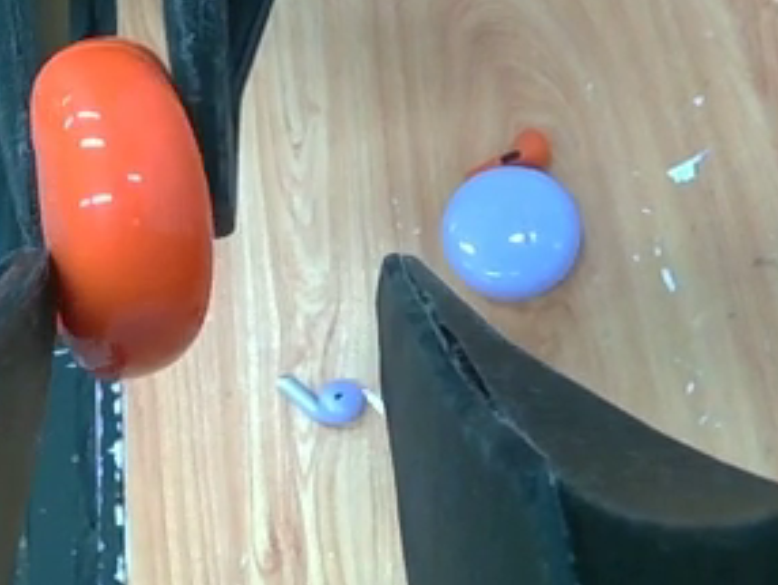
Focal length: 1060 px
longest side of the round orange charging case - 4.8 cm.
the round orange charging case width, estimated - 2.3 cm.
